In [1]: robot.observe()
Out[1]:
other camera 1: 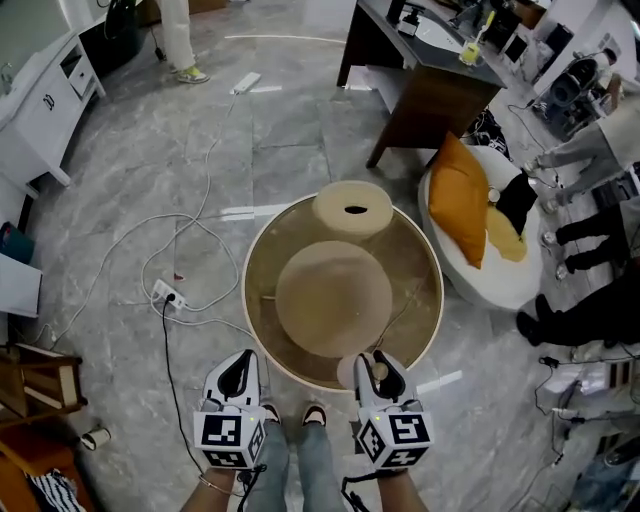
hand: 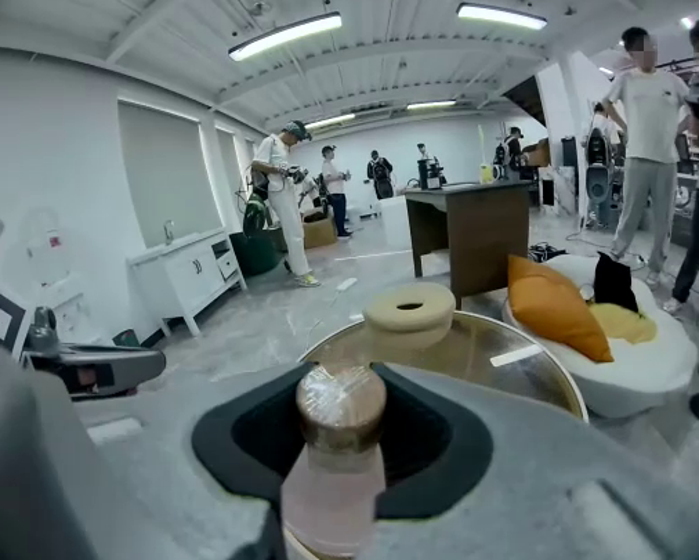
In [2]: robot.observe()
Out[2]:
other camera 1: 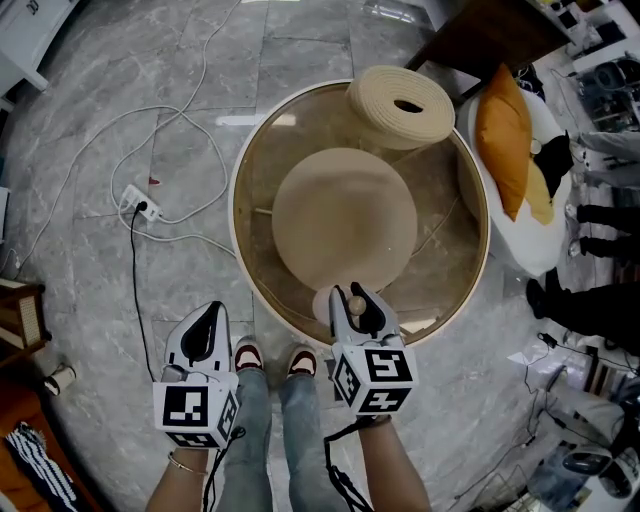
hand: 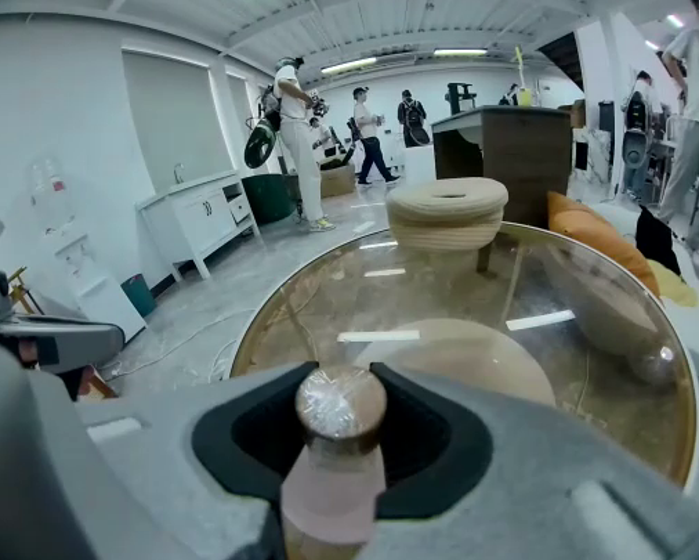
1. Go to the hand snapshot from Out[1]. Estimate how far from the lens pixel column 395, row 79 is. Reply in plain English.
About 2.90 metres from the camera.
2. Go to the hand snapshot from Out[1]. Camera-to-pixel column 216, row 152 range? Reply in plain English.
Looks like 2.58 metres.
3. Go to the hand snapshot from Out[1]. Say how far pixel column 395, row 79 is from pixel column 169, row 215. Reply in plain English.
Just about 4.41 metres.
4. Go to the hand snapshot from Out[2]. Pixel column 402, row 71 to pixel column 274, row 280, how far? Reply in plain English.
Approximately 5.31 metres.
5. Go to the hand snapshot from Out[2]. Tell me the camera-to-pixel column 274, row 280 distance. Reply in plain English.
The camera is 1.31 metres from pixel column 274, row 280.
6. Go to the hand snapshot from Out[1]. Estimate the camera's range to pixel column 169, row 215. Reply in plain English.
Pixel column 169, row 215 sits about 1.92 metres away.
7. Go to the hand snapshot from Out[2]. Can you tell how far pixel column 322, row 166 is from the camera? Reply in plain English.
Roughly 3.37 metres from the viewpoint.
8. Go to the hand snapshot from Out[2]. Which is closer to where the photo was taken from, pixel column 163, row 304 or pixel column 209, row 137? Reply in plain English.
Pixel column 163, row 304 sits closer.
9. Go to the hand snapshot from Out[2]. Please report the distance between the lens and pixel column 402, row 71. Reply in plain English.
Depth: 3.29 metres.
